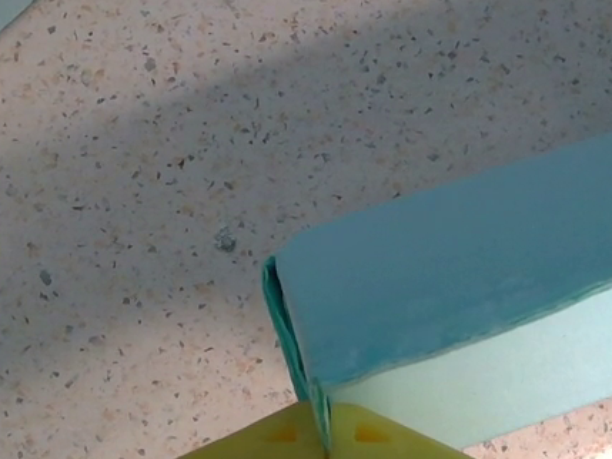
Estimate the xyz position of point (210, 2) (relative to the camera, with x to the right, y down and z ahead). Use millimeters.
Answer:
(-36, -86, 210)

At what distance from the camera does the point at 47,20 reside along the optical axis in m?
0.208

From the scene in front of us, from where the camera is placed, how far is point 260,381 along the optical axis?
193 mm

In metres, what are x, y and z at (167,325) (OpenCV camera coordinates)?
(-0.048, 0.034, 0.194)

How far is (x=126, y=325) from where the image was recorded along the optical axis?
0.194 metres

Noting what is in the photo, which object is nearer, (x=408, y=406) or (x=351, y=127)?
(x=408, y=406)

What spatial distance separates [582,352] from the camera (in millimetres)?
98

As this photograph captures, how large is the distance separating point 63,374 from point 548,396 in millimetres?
158

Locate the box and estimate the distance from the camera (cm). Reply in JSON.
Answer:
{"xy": [535, 262], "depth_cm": 9.2}

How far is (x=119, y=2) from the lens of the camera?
0.209 metres

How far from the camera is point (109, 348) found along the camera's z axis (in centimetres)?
19.3

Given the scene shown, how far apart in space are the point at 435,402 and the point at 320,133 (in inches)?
5.05

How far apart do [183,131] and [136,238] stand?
0.138 ft

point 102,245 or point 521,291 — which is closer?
point 521,291

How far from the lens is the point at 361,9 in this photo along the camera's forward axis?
21.1 cm

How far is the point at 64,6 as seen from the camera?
0.208 meters

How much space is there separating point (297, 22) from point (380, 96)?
42mm
